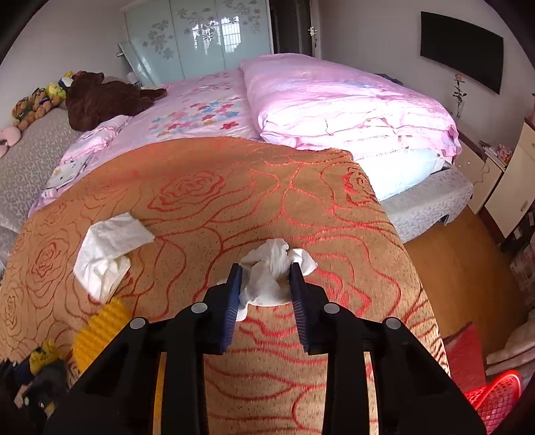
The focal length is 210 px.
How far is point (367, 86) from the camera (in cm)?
52.4
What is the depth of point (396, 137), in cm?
50.8
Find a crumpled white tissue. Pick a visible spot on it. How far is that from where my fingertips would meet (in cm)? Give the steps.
Where the fingertips would meet: pixel (267, 276), depth ≈ 12.9 cm
Crumpled white tissue: pixel (271, 271), depth ≈ 10.6 cm
Forward = object depth - fingertip depth = 10.6 - 12.9 = -2.3 cm
Right of the fingertips ≈ 0.2 cm
Down from the fingertips ≈ -1.0 cm
Straight-line distance = √(forward² + right² + down²) = √((-2.3)² + 0.2² + (-1.0)²) = 2.5 cm
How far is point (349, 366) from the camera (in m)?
0.047
